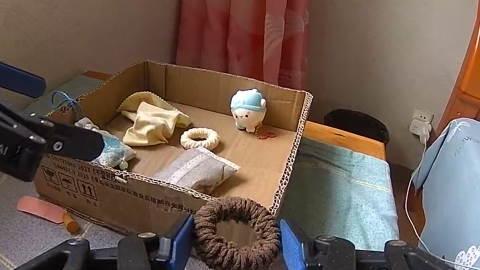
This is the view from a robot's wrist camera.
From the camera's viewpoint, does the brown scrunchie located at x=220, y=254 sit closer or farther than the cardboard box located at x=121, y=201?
closer
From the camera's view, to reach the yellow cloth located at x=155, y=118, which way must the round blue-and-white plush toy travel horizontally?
left
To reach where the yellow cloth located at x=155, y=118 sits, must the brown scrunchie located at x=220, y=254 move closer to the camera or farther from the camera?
farther
